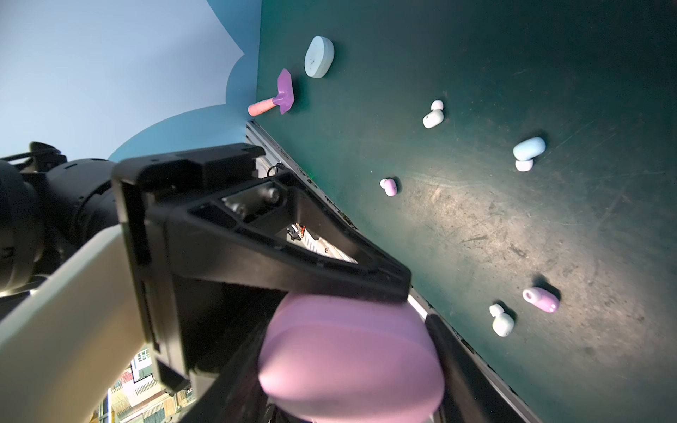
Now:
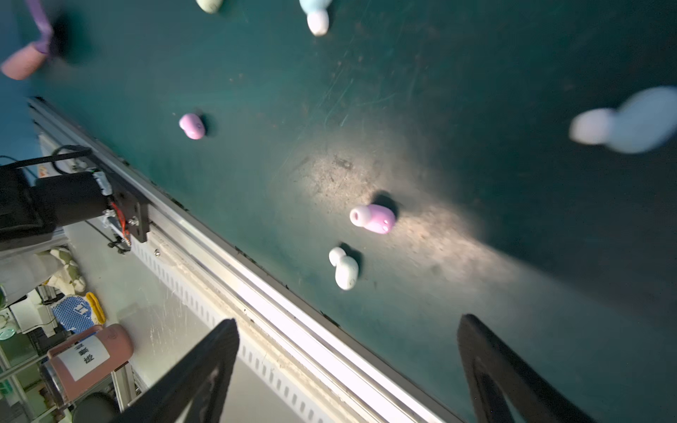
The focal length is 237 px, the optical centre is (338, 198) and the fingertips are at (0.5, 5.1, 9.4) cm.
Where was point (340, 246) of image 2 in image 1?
[499, 304]
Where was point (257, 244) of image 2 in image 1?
[418, 275]
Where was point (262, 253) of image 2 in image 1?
[421, 283]
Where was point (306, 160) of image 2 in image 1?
[483, 238]
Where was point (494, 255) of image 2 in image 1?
[651, 361]
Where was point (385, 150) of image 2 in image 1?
[560, 256]
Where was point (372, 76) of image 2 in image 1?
[562, 207]
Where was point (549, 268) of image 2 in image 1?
out of view
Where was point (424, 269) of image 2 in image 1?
[577, 346]
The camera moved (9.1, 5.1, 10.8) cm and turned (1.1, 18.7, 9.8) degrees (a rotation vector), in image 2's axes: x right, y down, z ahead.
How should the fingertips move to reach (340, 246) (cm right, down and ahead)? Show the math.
Match in image 1: (499, 304)
Lens distortion: small
With the camera's turn undone = (499, 304) rotated by (-1.1, -18.7, -9.8) degrees = (418, 274)
Parallax in x = 418 - 340 = 78 px
Pixels from centre = 418 - 338 = 80 px
Depth = (focal length * move right - pixels from centre * move ahead) / parallax = (237 * 9.1 - 80 * 10.8) / 78 = (2156.7 - 864) / 78 = 1292.7 / 78 = 16.6 cm
Right of the camera ~ 0.1 cm
Down from the camera ~ 3.2 cm
Offset = (right, down, depth) - fingertips = (0.1, 3.2, 16.6) - (0.5, 5.1, 9.4) = (-0.4, -1.9, 7.2) cm
Between the fingers? no
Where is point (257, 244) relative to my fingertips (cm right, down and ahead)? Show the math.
Match in image 1: (418, 275)
Lens distortion: small
With the camera's turn undone = (418, 275) rotated by (-1.1, -18.7, -9.8) degrees = (350, 268)
Parallax in x = 350 - 257 = 93 px
Pixels from centre = 350 - 338 = 12 px
Depth = (focal length * move right - pixels from centre * move ahead) / parallax = (237 * 9.1 - 12 * 10.8) / 93 = (2156.7 - 129.6) / 93 = 2027.1 / 93 = 21.8 cm
Right of the camera ~ -7.5 cm
Down from the camera ~ 4.0 cm
Offset = (right, down, depth) - fingertips = (-7.5, 4.0, 21.8) - (0.5, 5.1, 9.4) = (-8.0, -1.1, 12.4) cm
Between the fingers? no
